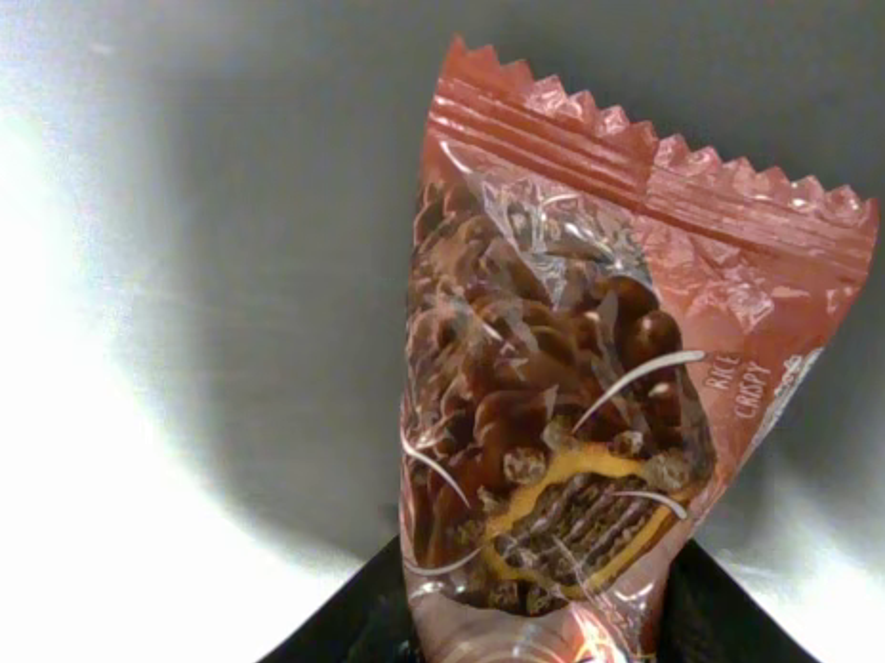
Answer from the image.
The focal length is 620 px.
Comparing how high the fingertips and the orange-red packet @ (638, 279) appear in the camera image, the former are lower.
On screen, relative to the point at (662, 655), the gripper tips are higher.
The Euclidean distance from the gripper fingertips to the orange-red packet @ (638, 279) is 5.0 centimetres.
